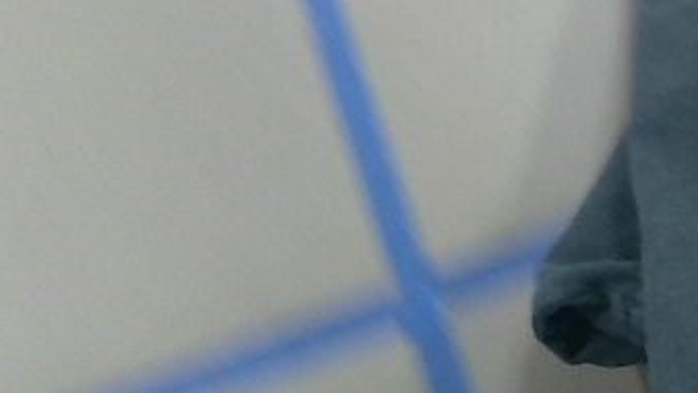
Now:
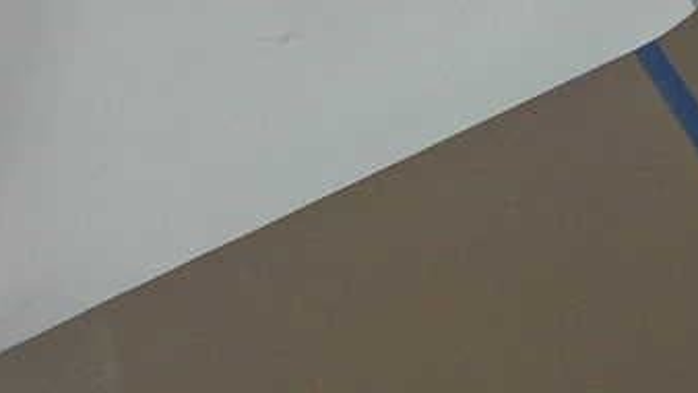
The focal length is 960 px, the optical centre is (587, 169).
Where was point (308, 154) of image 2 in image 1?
out of view
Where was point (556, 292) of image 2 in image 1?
out of view
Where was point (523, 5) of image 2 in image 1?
out of view
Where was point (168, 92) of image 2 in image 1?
out of view
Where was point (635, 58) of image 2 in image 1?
out of view
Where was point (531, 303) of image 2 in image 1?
out of view
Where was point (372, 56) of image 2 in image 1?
out of view
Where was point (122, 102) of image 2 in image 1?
out of view
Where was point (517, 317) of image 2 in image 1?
out of view
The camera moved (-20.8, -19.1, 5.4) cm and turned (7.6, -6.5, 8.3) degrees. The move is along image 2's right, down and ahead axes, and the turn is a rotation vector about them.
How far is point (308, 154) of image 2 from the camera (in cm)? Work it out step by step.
Match in image 1: out of view, so can't triangulate
Estimated depth ~ 51.7 cm
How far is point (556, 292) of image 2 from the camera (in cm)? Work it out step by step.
Match in image 1: out of view, so can't triangulate
Estimated depth ~ 33.8 cm
